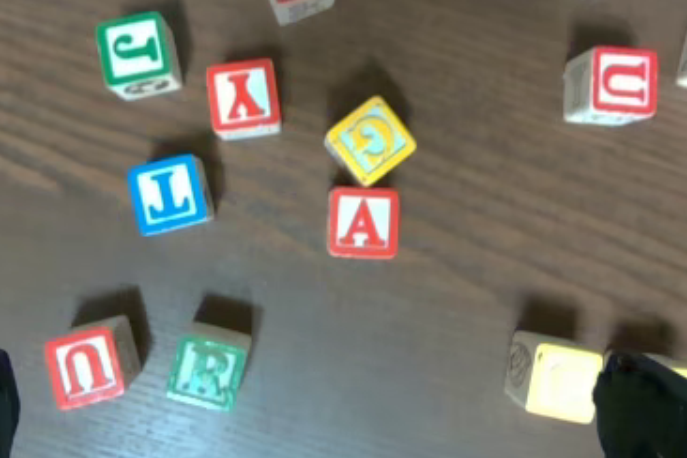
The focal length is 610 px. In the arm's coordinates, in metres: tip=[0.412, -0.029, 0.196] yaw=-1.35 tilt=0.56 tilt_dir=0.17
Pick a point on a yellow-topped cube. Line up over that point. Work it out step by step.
Yellow-topped cube: pixel (368, 141)
Going straight down, the gripper lands at: (284, 281)
Error right in the image ≈ 0.036 m
Error up in the image ≈ 0.064 m
Image right, in the arm's axes = (cos(yaw), sin(yaw)) = (cos(-1.35), sin(-1.35)) = (0.219, -0.976)
Image up, in the arm's axes = (-sin(yaw), cos(yaw)) = (0.976, 0.219)
Move = error right * image right + error up * image up = 0.036 * (0.219, -0.976) + 0.064 * (0.976, 0.219) = (0.070, -0.021) m
Goal = tip + move = (0.412, -0.029) + (0.070, -0.021) = (0.482, -0.050) m
Length of the move = sqrt(0.070^2 + (-0.021)^2) = 0.073 m
Lined up before moving (within 0.02 m)? 0.073 >= 0.02, so no
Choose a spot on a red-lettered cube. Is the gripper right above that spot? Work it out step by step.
Red-lettered cube: pixel (244, 94)
Going straight down, the gripper lands at: (284, 281)
Error right in the image ≈ -0.019 m
Error up in the image ≈ 0.084 m
Image right, in the arm's axes = (cos(yaw), sin(yaw)) = (cos(-1.35), sin(-1.35)) = (0.219, -0.976)
Image up, in the arm's axes = (-sin(yaw), cos(yaw)) = (0.976, 0.219)
Move = error right * image right + error up * image up = -0.019 * (0.219, -0.976) + 0.084 * (0.976, 0.219) = (0.078, 0.037) m
Goal = tip + move = (0.412, -0.029) + (0.078, 0.037) = (0.490, 0.008) m
Length of the move = sqrt(0.078^2 + 0.037^2) = 0.086 m
Lined up (within 0.02 m)? 0.086 >= 0.02, so no
